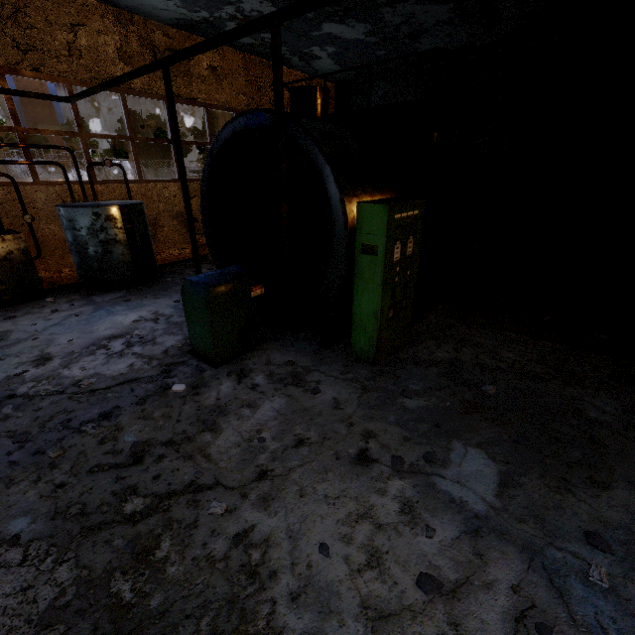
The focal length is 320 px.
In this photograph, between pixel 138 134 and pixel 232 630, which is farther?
pixel 138 134

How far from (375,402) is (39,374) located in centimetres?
515

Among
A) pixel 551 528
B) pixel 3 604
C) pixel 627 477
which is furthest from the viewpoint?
pixel 627 477

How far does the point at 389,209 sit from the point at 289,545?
3791mm

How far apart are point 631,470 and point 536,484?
1.09m

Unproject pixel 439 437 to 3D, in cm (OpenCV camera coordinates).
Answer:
(142, 140, 371)

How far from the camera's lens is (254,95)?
12.4 metres

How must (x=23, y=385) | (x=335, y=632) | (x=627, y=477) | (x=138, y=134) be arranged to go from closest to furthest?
(x=335, y=632) → (x=627, y=477) → (x=23, y=385) → (x=138, y=134)

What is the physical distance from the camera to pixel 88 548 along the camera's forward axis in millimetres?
2623

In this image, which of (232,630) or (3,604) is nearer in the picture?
(232,630)

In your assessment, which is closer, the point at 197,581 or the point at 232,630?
the point at 232,630

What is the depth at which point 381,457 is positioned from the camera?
3439 mm

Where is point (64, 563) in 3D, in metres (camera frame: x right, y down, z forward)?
(-2.01, 1.95, 2.52)

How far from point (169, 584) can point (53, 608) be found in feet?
2.55

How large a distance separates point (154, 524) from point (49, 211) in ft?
30.3

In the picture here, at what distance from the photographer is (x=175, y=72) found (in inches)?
392

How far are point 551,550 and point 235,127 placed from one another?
257 inches

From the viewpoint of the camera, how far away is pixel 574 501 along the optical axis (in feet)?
9.73

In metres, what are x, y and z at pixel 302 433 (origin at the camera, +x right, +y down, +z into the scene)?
(-0.18, 1.38, 3.78)

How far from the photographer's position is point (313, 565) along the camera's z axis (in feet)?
8.20

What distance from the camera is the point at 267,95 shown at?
42.1 feet

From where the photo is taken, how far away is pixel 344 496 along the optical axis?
3.03 meters

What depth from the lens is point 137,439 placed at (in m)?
3.71
